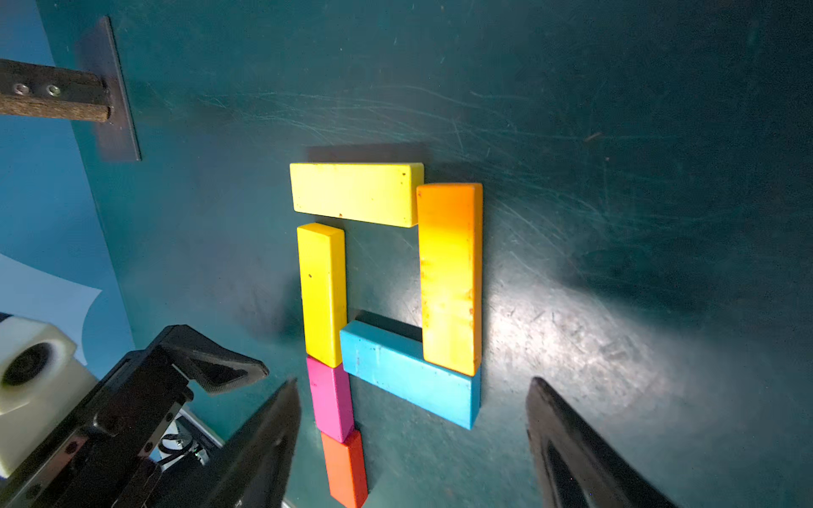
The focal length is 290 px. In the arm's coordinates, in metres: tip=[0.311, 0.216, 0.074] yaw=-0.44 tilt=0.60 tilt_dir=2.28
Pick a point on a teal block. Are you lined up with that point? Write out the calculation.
Teal block: at (382, 357)
Going straight down, the gripper lands at: (464, 334)
Error right in the picture ≈ -0.050 m
Error up in the picture ≈ -0.029 m
Picture right, in the arm's axes = (cos(yaw), sin(yaw)) = (cos(-0.44), sin(-0.44)) = (0.905, -0.426)
Picture up, in the arm's axes = (-sin(yaw), cos(yaw)) = (0.426, 0.905)
Move = error right × picture right + error up × picture up = -0.050 × (0.905, -0.426) + (-0.029) × (0.426, 0.905) = (-0.058, -0.005) m
Target = tip + move = (0.311, 0.216) + (-0.058, -0.005) = (0.253, 0.211) m
Distance to move = √((-0.058)² + (-0.005)²) = 0.058 m
Lined up (within 0.02 m)? 0.058 ≥ 0.02, so no
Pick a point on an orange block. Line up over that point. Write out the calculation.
Orange block: at (343, 454)
Going straight down, the gripper lands at: (464, 334)
Error right in the picture ≈ -0.092 m
Error up in the picture ≈ -0.124 m
Picture right, in the arm's axes = (cos(yaw), sin(yaw)) = (cos(-0.44), sin(-0.44)) = (0.905, -0.426)
Picture up, in the arm's axes = (-sin(yaw), cos(yaw)) = (0.426, 0.905)
Move = error right × picture right + error up × picture up = -0.092 × (0.905, -0.426) + (-0.124) × (0.426, 0.905) = (-0.136, -0.073) m
Target = tip + move = (0.311, 0.216) + (-0.136, -0.073) = (0.175, 0.143) m
Distance to move = √((-0.136)² + (-0.073)²) = 0.154 m
Lined up to begin with (within 0.02 m)? 0.154 ≥ 0.02, so no
